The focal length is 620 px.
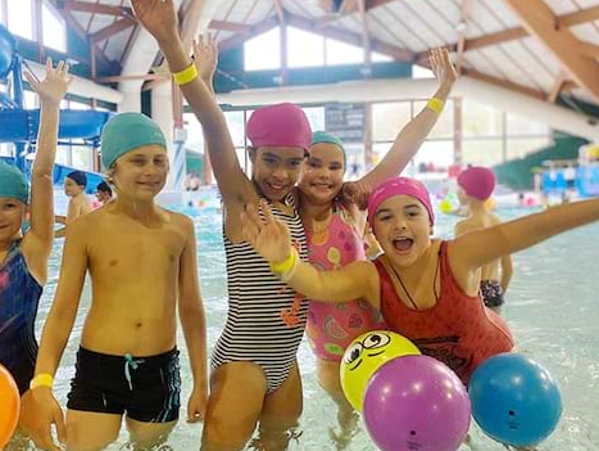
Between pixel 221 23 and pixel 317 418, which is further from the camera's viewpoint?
pixel 221 23

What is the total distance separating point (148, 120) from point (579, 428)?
2.15 metres

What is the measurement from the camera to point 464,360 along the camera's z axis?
7.12 feet

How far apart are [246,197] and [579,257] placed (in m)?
6.89

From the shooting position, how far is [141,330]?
1.98m

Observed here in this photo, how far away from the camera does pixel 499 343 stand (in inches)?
86.7

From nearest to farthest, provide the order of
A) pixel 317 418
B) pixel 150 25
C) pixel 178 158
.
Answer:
pixel 150 25 → pixel 317 418 → pixel 178 158

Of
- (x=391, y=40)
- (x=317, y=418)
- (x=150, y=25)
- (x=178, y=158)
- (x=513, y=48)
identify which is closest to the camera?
(x=150, y=25)

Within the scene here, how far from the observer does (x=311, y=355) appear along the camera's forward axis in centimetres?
385

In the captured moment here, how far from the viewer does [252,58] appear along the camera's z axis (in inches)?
838

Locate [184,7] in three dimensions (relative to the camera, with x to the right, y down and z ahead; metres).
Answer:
(-2.53, -4.77, 13.31)

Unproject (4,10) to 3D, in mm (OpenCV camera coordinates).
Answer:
(-7001, -5086, 14199)

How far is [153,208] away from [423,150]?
20596 mm

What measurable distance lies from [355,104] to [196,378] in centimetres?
1897

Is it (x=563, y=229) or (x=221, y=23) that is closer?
(x=563, y=229)

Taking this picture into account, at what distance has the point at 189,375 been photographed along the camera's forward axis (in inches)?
134

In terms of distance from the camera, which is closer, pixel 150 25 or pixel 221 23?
pixel 150 25

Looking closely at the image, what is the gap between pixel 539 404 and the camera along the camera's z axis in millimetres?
1993

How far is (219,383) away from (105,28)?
1660cm

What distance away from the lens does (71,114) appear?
8.39 metres

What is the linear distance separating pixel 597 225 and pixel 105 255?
11.6 metres

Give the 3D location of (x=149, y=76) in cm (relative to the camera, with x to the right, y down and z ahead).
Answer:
(-323, -320, 1306)

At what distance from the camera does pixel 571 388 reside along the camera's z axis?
10.4 feet
